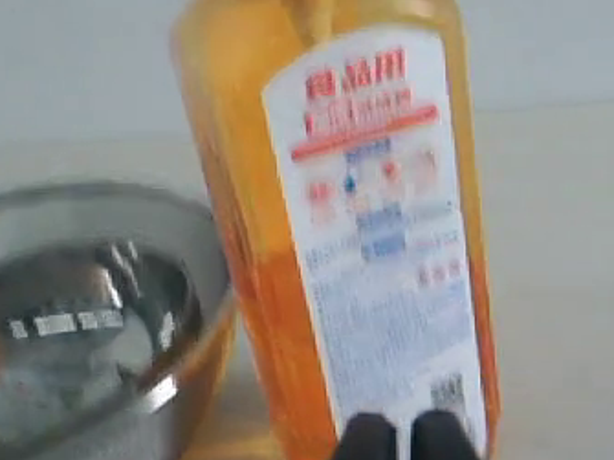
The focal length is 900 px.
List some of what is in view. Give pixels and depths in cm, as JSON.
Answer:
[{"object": "strainer", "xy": [15, 365], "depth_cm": 43.4}]

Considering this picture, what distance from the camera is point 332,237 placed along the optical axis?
0.992 ft

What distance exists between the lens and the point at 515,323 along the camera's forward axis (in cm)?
44.2

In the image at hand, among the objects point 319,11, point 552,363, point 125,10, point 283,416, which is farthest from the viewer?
point 125,10

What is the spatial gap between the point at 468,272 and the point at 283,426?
90 millimetres

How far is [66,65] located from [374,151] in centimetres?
50.0

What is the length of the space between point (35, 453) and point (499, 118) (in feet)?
1.468

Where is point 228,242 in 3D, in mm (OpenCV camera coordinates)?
(-27, 4, 320)

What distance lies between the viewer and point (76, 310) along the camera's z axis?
44.4 centimetres

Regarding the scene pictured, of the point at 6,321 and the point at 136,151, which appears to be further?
the point at 136,151

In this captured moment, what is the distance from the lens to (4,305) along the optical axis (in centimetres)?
44.6

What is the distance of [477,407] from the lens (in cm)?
35.1

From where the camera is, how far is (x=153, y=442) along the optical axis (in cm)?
33.1

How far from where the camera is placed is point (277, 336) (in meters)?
0.314

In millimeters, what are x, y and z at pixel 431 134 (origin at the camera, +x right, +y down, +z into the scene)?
(41, -32, 297)

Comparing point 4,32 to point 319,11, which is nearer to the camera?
point 319,11

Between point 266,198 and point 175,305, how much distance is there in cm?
14.1

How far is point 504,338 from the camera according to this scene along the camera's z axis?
17.06 inches
